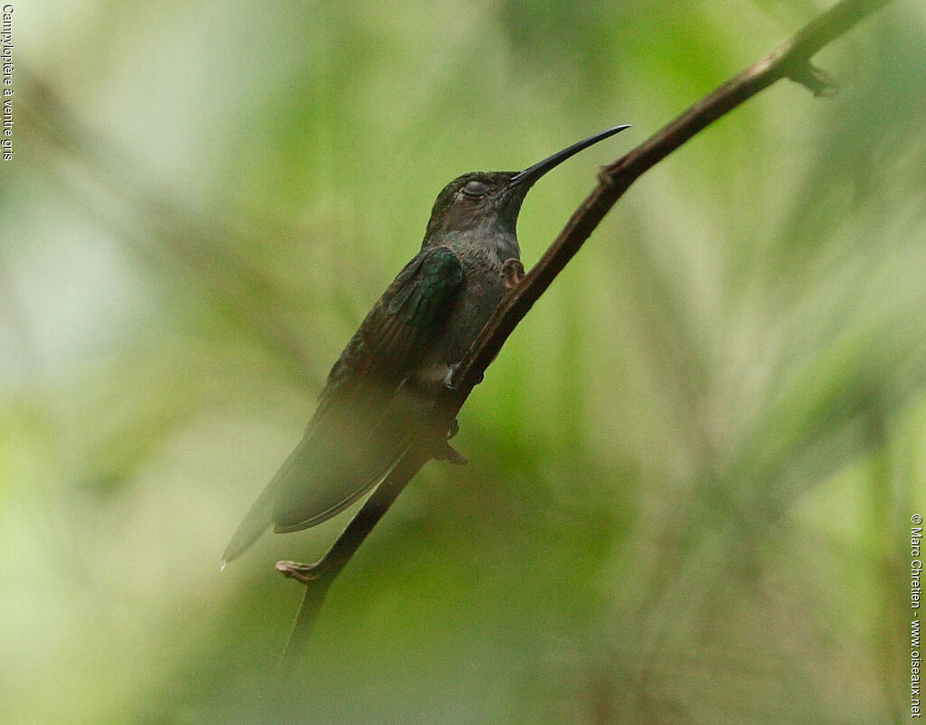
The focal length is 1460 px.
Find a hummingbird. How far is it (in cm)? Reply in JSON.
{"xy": [403, 351], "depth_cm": 28.4}
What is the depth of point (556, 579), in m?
0.18
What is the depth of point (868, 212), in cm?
18.4
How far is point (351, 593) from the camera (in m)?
0.18
